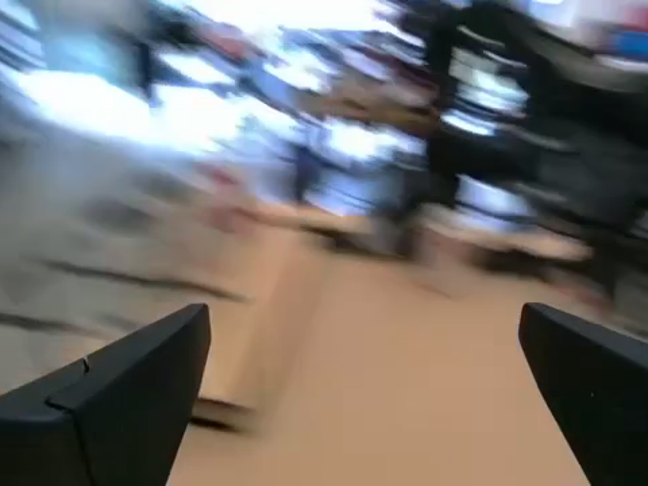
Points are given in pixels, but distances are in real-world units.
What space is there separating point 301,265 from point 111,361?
75.8 cm

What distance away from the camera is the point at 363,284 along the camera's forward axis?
78.0cm

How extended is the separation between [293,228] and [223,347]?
0.38 metres

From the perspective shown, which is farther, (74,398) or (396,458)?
(396,458)

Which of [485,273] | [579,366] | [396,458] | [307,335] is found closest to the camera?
[579,366]

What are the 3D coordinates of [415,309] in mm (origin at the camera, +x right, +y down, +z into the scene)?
(150, 110, 720)

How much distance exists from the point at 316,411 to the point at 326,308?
21.4 centimetres

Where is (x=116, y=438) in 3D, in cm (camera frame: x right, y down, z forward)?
(-3.3, 3.1, 6.8)

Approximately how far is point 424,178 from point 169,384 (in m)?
0.73

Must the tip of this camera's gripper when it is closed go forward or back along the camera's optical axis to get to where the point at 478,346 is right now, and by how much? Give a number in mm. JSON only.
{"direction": "forward", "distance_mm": 533}

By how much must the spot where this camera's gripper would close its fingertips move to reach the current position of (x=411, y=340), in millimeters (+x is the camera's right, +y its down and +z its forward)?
(118, 125, 537)

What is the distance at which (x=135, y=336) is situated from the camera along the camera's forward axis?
85 millimetres

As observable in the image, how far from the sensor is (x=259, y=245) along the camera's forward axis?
0.81 metres

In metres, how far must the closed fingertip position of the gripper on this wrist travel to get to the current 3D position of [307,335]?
0.55

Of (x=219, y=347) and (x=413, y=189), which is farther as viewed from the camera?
(x=413, y=189)

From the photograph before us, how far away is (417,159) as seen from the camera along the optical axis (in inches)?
30.17

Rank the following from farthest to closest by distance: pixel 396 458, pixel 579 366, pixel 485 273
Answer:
1. pixel 485 273
2. pixel 396 458
3. pixel 579 366

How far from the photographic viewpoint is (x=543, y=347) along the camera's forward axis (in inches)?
3.82

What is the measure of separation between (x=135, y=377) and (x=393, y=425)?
19.30 inches

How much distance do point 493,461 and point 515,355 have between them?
19.4cm

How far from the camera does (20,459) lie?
5.0cm

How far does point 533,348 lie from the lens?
0.331 feet

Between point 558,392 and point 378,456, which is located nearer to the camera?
point 558,392

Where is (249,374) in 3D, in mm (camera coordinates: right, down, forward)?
(-85, 150, 496)

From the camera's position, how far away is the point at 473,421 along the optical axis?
1.693 ft

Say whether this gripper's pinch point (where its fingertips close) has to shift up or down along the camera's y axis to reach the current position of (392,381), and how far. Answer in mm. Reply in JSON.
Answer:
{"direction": "down", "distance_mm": 161}

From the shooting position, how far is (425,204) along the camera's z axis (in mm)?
784
